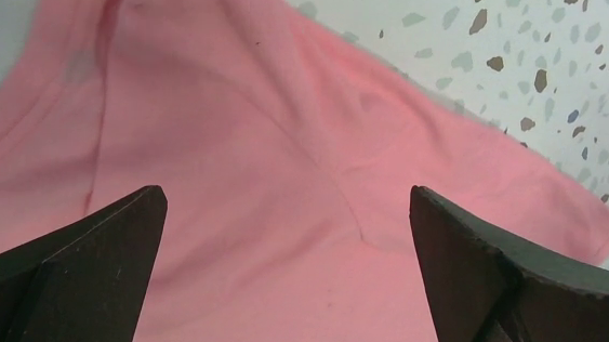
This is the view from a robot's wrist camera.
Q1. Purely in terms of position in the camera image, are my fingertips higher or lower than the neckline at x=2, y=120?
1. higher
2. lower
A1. 2

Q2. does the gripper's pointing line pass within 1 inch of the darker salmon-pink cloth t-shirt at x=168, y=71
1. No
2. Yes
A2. 1

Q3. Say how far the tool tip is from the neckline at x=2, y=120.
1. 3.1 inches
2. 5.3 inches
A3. 2

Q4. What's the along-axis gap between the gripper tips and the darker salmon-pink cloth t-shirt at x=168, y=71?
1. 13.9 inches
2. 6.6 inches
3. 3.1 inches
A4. 3

